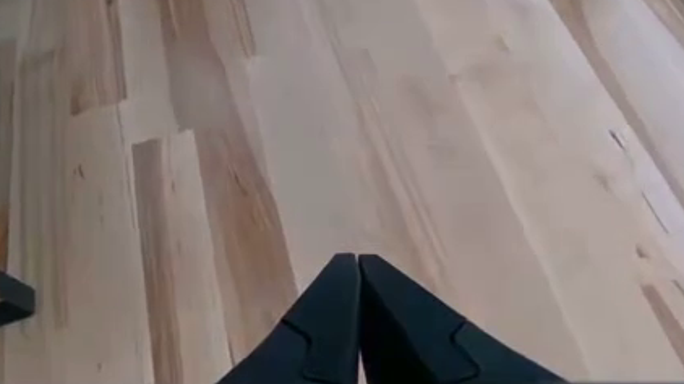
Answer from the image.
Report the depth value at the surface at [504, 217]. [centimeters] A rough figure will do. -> 31 cm
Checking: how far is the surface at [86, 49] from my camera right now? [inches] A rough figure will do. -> 16 in
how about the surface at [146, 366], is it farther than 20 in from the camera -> no
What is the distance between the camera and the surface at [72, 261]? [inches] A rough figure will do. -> 13 in
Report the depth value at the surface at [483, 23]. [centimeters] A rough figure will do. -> 38 cm
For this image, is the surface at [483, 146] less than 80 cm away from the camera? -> yes
